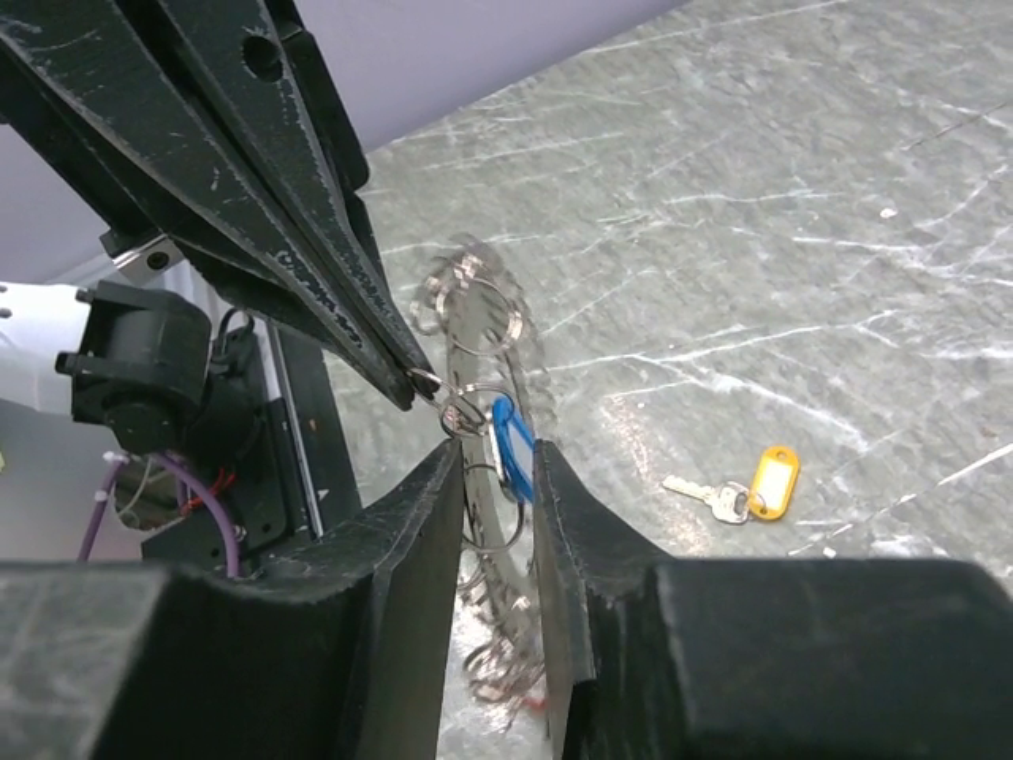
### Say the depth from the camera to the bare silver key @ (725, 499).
38 cm.

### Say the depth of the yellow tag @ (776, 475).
37 cm.

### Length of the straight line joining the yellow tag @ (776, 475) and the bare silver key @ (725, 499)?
3 cm.

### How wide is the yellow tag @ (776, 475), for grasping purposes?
2 cm.

